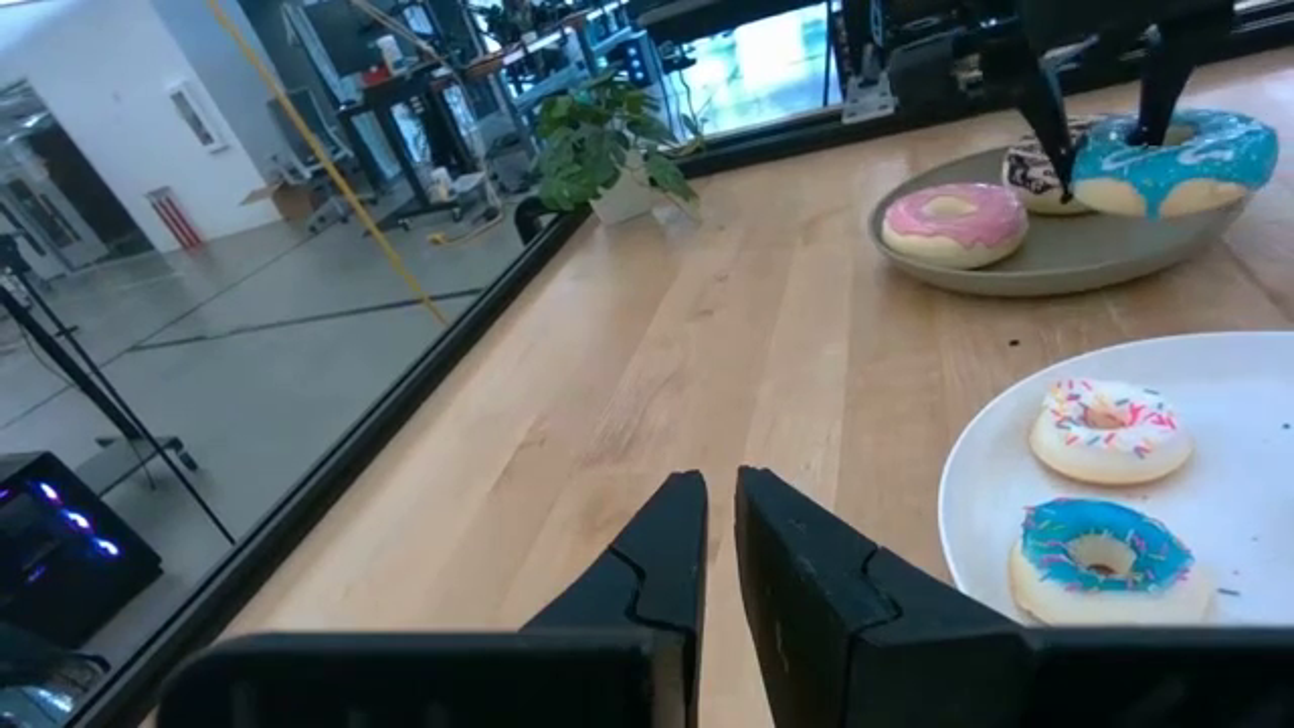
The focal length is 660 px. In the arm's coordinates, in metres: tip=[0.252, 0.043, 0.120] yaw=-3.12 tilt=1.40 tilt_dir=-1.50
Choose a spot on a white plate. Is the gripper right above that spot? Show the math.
White plate: at (1220, 373)
Where the gripper would land: below the picture
Error right in the picture ≈ 0.197 m
Error up in the picture ≈ 0.146 m
Picture right, in the arm's axes = (cos(yaw), sin(yaw)) = (cos(-3.12), sin(-3.12)) = (-1.000, -0.022)
Picture up, in the arm's axes = (-sin(yaw), cos(yaw)) = (0.022, -1.000)
Move = error right * picture right + error up * picture up = 0.197 * (-1.000, -0.022) + 0.146 * (0.022, -1.000) = (-0.194, -0.150) m
Goal = tip + move = (0.252, 0.043) + (-0.194, -0.150) = (0.058, -0.107) m
Distance to move = sqrt((-0.194)^2 + (-0.150)^2) = 0.245 m
Lined up (within 0.02 m)? 0.245 >= 0.02, so no
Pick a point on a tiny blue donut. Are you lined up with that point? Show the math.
Tiny blue donut: at (1183, 178)
Where the gripper would land: below the picture
Error right in the picture ≈ 0.232 m
Error up in the picture ≈ 0.229 m
Picture right, in the arm's axes = (cos(yaw), sin(yaw)) = (cos(-3.12), sin(-3.12)) = (-1.000, -0.022)
Picture up, in the arm's axes = (-sin(yaw), cos(yaw)) = (0.022, -1.000)
Move = error right * picture right + error up * picture up = 0.232 * (-1.000, -0.022) + 0.229 * (0.022, -1.000) = (-0.227, -0.234) m
Goal = tip + move = (0.252, 0.043) + (-0.227, -0.234) = (0.025, -0.191) m
Distance to move = sqrt((-0.227)^2 + (-0.234)^2) = 0.326 m
Lined up (within 0.02 m)? 0.326 >= 0.02, so no
